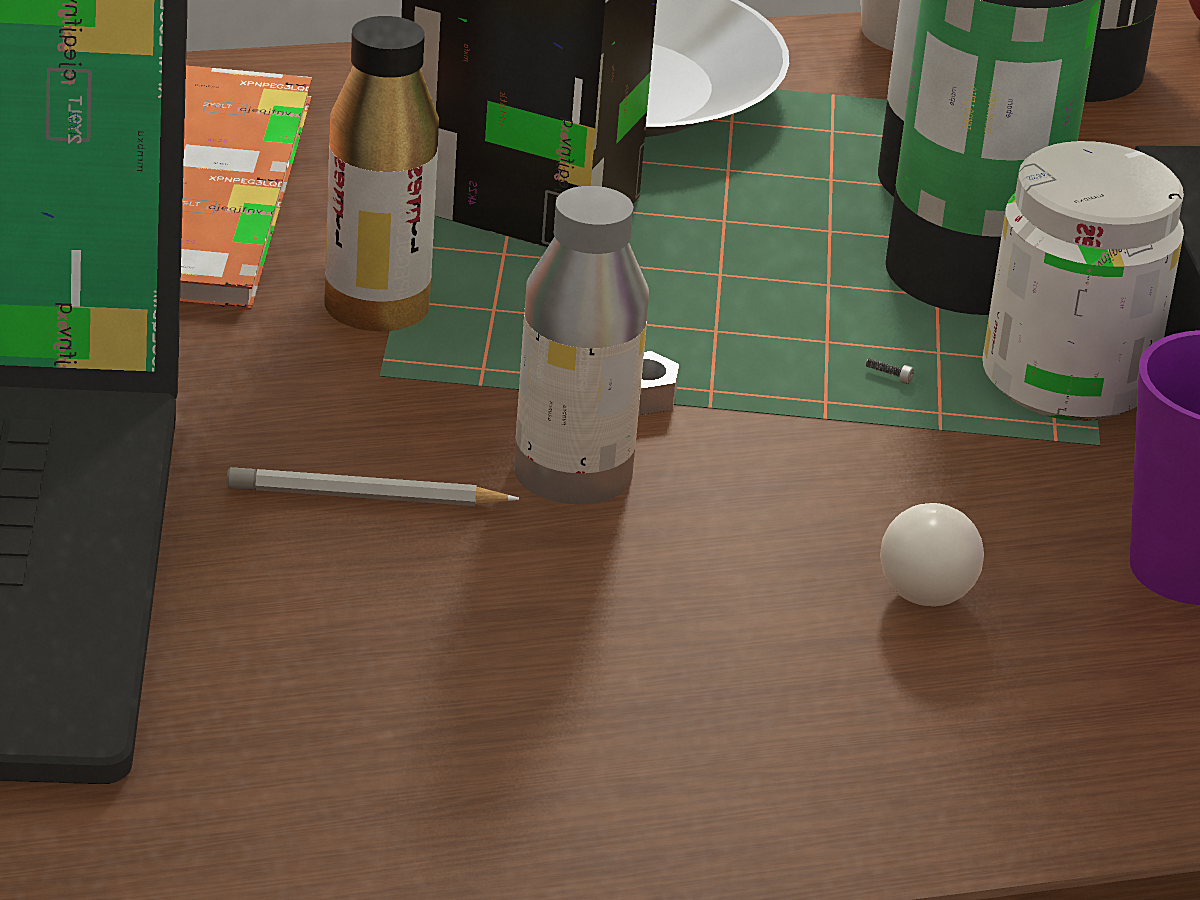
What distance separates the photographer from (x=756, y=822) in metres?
1.23

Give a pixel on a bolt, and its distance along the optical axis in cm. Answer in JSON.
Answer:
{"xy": [896, 371], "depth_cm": 147.4}

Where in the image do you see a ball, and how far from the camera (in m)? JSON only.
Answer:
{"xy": [932, 554], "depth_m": 1.317}

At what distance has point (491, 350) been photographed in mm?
1474

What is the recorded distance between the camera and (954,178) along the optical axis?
149.4cm

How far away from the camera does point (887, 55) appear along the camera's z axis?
173.1 centimetres

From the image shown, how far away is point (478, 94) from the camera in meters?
1.52

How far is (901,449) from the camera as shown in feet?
4.70

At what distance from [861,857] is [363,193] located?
0.39 metres

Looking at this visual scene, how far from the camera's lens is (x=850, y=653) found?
4.308 ft

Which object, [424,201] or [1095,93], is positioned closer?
[424,201]

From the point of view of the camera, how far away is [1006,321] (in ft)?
4.76

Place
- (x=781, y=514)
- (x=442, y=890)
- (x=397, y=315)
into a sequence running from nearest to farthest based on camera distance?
(x=442, y=890) < (x=781, y=514) < (x=397, y=315)

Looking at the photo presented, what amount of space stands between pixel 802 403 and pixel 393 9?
0.72 meters

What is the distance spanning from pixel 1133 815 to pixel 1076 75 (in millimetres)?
372

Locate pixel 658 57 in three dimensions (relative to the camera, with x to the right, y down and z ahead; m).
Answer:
(0.029, -0.193, 1.702)

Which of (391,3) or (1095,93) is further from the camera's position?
(391,3)

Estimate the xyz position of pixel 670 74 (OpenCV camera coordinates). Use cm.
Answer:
(3.4, -18.3, 168.8)

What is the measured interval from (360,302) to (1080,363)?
304 millimetres
